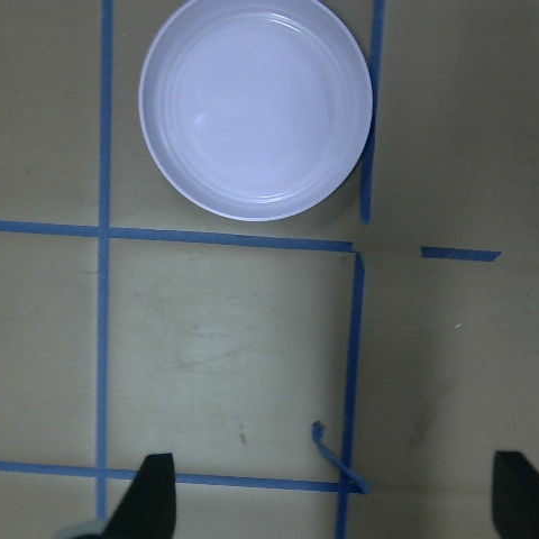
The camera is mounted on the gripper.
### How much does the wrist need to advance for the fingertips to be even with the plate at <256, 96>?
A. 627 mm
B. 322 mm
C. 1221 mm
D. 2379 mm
B.

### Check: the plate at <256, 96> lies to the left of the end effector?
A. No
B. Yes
B.

